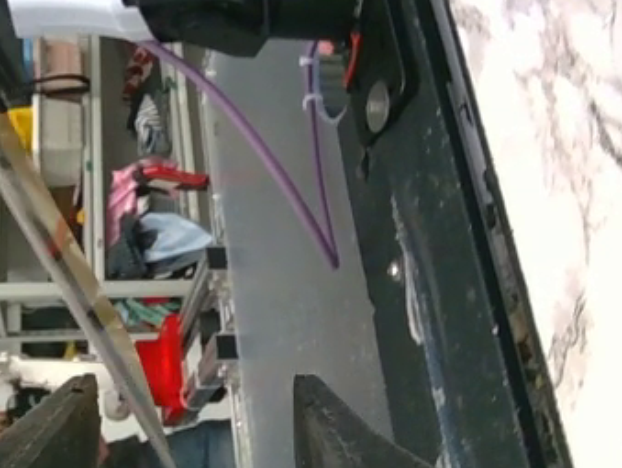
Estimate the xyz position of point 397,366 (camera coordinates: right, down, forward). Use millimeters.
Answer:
(52, 81, 443)

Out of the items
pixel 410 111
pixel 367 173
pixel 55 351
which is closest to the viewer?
pixel 410 111

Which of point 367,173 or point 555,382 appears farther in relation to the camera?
point 367,173

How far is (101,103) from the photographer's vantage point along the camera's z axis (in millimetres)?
2479

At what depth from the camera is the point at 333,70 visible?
55.0cm

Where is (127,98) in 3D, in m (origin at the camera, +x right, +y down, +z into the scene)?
(-0.709, -0.522, 2.755)

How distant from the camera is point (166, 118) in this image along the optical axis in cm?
252.2

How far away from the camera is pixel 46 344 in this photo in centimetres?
227.6

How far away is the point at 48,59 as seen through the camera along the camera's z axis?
2.444 m

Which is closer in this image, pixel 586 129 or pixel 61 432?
pixel 61 432

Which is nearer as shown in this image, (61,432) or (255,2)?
(61,432)

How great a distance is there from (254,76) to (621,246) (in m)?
0.559

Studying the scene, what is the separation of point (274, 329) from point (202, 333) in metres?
0.351

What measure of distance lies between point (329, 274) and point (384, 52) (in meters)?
0.180

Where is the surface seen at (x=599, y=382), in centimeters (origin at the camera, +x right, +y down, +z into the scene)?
(10.9, 5.7, 28.4)

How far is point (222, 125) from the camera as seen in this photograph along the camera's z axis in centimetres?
91.4

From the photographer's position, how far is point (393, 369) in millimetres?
448

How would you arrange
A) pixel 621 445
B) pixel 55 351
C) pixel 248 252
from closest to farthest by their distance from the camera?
pixel 621 445 → pixel 248 252 → pixel 55 351

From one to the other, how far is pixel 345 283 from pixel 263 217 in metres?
0.227

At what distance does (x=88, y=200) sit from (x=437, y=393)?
208.0 centimetres

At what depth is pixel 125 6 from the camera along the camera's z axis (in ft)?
1.362

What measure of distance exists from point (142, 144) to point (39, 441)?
8.380 ft

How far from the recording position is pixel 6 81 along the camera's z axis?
12.9cm
